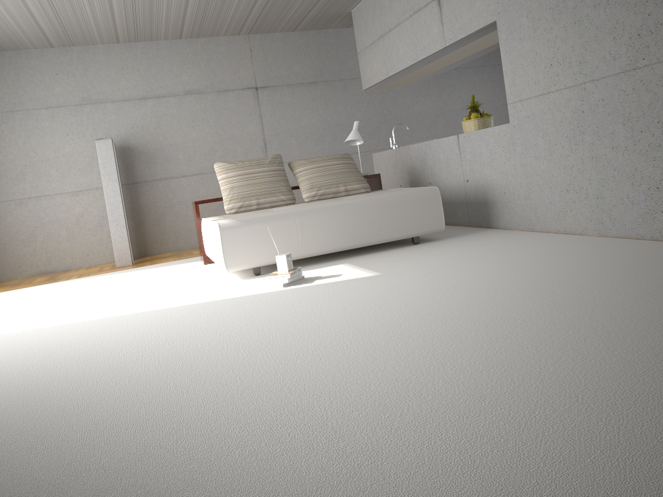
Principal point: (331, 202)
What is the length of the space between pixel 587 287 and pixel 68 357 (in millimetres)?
2795

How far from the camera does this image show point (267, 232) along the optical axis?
4966 mm

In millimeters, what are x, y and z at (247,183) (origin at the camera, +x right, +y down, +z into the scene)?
(-925, -211, 6269)

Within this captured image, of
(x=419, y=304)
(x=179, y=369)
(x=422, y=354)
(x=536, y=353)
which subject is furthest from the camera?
(x=419, y=304)

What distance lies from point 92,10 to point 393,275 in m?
5.11

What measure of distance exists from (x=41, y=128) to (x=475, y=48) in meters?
5.96

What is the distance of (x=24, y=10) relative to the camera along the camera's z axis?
21.3ft

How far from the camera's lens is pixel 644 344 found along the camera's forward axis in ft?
6.77

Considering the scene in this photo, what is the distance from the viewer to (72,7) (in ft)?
21.7

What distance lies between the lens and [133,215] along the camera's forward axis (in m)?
8.41

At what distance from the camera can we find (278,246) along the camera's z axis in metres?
4.99

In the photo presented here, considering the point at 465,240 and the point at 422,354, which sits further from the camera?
the point at 465,240

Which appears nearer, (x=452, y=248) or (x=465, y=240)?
(x=452, y=248)

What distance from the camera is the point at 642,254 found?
3.56m

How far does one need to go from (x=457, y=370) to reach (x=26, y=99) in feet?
25.7

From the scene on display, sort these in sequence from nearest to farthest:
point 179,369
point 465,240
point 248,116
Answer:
point 179,369 < point 465,240 < point 248,116

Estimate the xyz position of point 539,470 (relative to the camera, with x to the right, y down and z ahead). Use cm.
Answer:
(50, 64, 136)

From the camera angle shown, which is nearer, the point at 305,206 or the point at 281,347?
the point at 281,347

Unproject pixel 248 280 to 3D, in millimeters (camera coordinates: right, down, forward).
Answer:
(-703, 658, 4839)

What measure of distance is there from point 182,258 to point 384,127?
13.4 feet

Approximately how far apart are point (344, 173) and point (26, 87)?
15.8 feet

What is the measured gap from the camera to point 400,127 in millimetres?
9706

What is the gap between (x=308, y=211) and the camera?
5097 mm
